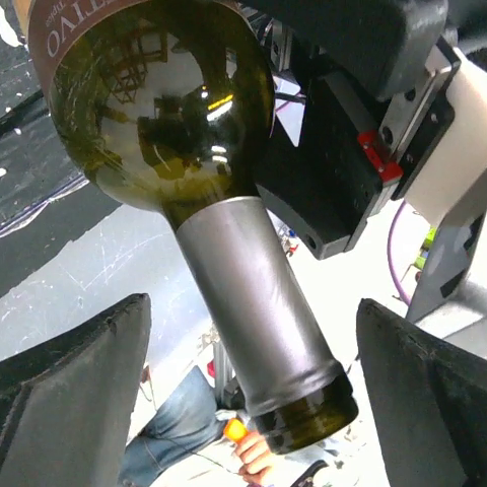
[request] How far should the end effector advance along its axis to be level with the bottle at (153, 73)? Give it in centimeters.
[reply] Around 3.0 centimeters
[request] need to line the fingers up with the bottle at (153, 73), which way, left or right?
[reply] Left
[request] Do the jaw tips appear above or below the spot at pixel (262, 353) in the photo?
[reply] Above
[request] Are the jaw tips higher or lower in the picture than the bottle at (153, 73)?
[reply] Lower
